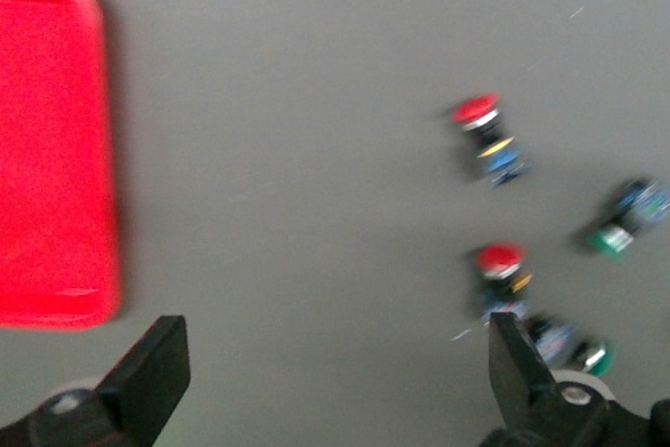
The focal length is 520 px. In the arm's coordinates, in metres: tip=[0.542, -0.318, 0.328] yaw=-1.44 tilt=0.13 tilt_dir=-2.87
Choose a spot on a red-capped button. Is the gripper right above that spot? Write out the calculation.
Red-capped button: at (477, 107)
Where the gripper would land: (355, 142)
Error right in the image: about 0.110 m
Error up in the image: about 0.035 m
Image right, in the arm's axes = (cos(yaw), sin(yaw)) = (cos(-1.44), sin(-1.44)) = (0.130, -0.991)
Image up, in the arm's axes = (-sin(yaw), cos(yaw)) = (0.991, 0.130)
Move = error right * image right + error up * image up = 0.110 * (0.130, -0.991) + 0.035 * (0.991, 0.130) = (0.049, -0.104) m
New position = tip + move = (0.542, -0.318) + (0.049, -0.104) = (0.591, -0.422) m
Length of the move = sqrt(0.049^2 + (-0.104)^2) = 0.115 m
Lined up (within 0.02 m)? 0.115 >= 0.02, so no
